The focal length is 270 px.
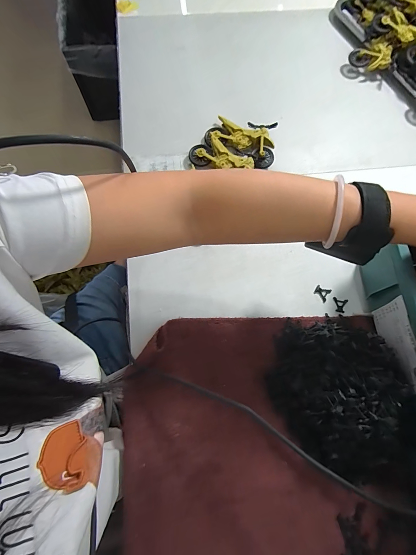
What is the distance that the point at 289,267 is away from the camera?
0.401m

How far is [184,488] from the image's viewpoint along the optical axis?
31.0cm

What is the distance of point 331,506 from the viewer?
0.314 meters

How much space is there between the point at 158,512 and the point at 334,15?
0.892 meters

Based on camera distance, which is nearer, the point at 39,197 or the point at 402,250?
the point at 39,197

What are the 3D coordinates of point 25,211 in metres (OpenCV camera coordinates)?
(-0.116, -0.042, 0.172)

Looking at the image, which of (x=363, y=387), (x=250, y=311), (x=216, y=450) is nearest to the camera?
(x=363, y=387)

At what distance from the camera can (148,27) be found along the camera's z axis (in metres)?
0.545

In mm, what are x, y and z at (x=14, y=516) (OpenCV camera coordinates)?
(-123, 151, 172)

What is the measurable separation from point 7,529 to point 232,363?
0.798ft

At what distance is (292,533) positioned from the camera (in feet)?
1.002

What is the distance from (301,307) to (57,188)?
0.322m

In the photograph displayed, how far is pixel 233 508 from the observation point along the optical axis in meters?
0.307

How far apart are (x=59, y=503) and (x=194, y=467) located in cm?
17.3

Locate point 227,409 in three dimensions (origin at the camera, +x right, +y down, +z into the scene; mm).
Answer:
(25, 164, 336)

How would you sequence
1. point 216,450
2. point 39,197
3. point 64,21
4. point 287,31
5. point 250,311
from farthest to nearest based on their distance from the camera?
point 64,21 → point 287,31 → point 250,311 → point 216,450 → point 39,197

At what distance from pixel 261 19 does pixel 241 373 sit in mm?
668

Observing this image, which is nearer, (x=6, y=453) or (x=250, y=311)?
(x=6, y=453)

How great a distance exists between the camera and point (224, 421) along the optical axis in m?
0.333

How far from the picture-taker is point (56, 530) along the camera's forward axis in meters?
0.171

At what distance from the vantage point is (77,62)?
1166 millimetres

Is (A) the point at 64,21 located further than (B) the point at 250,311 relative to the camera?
Yes

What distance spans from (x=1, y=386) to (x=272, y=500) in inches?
12.25
